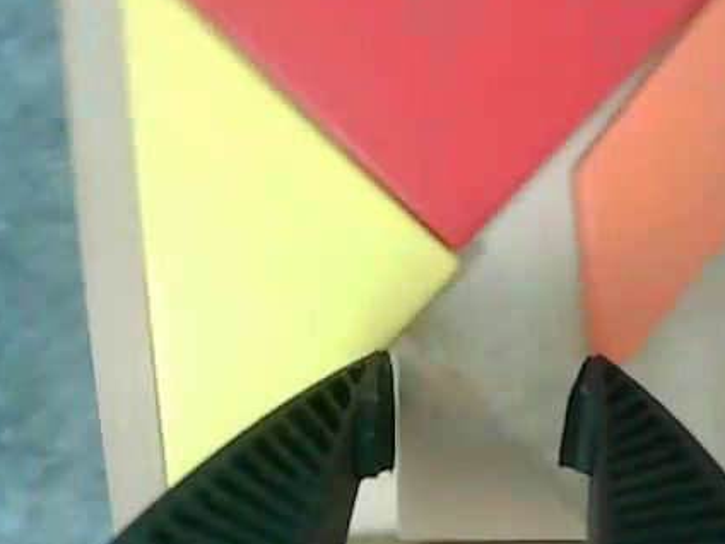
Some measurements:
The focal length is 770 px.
Tell me the distance from the viewpoint to the large yellow triangle located at column 250, row 289. Answer in inches. Tell me briefly.
5.5 inches, roughly.
does the large red triangle located at column 447, row 50 exceed 10 inches in distance from the camera
Yes or no?
No.
Between the orange parallelogram located at column 686, row 170 and pixel column 635, row 190, how far is it? Answer in inches. Tell me briefly.
approx 0.4 inches
how far away is pixel column 385, row 248 from the camera in this shot
Answer in inches. Answer in a sentence.
The camera is 5.3 inches from pixel column 385, row 248.
